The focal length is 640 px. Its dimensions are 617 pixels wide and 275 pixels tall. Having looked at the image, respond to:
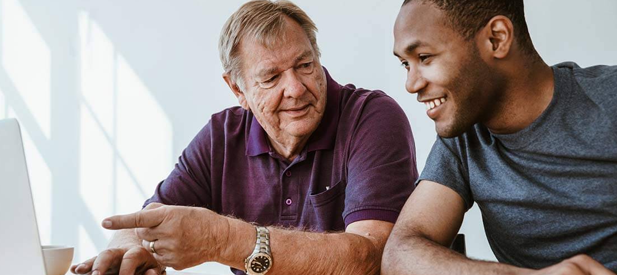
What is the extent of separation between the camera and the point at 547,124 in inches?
54.9

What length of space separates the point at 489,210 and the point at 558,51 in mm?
1466

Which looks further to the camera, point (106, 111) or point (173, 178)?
point (106, 111)

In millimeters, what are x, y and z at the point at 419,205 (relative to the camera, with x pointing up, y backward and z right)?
(-162, -1527, 265)

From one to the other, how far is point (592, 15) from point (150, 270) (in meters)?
2.11

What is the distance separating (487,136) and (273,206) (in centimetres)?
73

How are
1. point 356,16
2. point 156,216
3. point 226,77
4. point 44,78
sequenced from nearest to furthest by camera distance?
1. point 156,216
2. point 226,77
3. point 356,16
4. point 44,78

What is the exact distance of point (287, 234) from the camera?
4.92 feet

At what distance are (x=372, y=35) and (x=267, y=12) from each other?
1241 millimetres

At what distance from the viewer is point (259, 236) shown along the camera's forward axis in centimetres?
145

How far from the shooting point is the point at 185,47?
137 inches

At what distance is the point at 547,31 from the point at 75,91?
2.56 meters

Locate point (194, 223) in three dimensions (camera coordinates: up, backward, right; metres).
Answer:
(-0.19, -1.41, -0.25)

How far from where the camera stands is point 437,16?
143 centimetres

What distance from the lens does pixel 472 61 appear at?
55.4 inches

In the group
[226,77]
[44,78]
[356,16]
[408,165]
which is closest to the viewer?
[408,165]

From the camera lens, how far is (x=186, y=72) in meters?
3.48

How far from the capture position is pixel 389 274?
56.3 inches

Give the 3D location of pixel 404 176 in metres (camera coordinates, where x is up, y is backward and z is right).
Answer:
(-0.11, -1.73, 0.26)

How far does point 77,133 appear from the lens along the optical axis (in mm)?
3704

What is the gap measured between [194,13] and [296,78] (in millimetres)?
1760

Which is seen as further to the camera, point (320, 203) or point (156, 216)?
point (320, 203)

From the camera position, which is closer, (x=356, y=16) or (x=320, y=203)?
(x=320, y=203)
